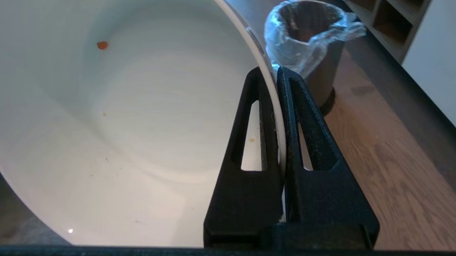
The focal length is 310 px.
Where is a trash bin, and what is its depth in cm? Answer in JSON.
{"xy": [310, 27], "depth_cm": 93.1}
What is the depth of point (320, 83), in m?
0.911
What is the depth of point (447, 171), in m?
0.858
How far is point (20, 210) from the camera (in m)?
0.785
